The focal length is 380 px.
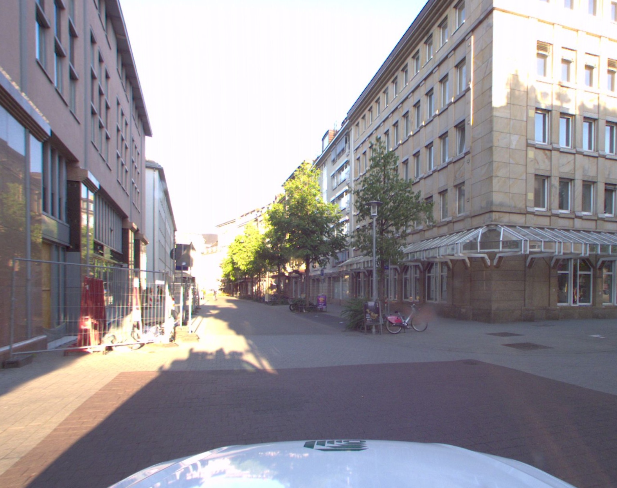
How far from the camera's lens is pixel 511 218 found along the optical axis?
16.8 meters

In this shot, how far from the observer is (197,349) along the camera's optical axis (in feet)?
31.8

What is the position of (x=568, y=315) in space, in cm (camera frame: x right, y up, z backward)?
(1244, -333, -1709)

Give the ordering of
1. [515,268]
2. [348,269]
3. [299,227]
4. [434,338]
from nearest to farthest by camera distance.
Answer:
[434,338] → [515,268] → [299,227] → [348,269]

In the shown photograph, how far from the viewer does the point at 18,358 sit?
7.45 metres

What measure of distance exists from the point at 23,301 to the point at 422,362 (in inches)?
344

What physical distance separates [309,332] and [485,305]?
26.9 ft

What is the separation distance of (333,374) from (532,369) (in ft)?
13.2

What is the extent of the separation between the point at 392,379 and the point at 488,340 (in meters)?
6.51

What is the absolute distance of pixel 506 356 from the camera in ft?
28.7

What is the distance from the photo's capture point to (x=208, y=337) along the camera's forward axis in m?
12.4

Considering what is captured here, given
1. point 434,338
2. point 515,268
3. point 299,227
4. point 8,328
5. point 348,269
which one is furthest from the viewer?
point 348,269

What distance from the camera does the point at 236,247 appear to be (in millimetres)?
62905

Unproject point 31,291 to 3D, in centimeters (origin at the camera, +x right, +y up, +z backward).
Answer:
(-546, -96, -779)

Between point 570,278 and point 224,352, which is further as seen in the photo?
point 570,278

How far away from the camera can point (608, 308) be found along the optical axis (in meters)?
17.8

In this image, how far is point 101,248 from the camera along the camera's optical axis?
18.1 metres

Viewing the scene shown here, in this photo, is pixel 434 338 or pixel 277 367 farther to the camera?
pixel 434 338

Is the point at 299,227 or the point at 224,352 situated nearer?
the point at 224,352

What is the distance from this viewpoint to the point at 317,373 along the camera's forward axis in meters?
7.02

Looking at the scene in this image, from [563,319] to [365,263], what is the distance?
13.0 m

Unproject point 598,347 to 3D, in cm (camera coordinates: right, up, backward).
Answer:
(801, -279, -973)

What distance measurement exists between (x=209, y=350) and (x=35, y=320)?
13.0 ft
